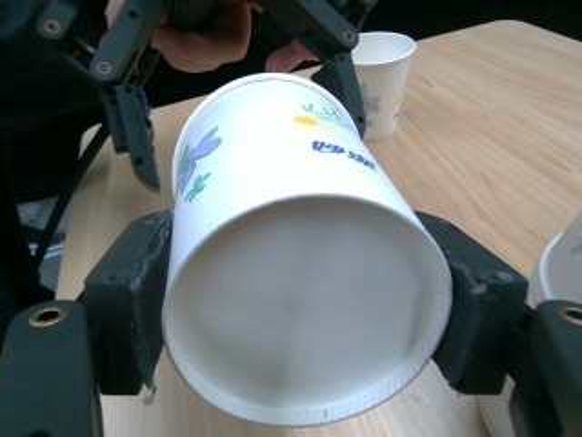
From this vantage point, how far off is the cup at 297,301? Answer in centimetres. 7.3 centimetres
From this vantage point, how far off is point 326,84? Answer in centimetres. 17.9 centimetres
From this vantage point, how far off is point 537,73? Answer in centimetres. 45.5 centimetres
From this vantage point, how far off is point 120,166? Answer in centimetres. 40.3 centimetres
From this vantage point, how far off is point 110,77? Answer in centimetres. 14.4 centimetres
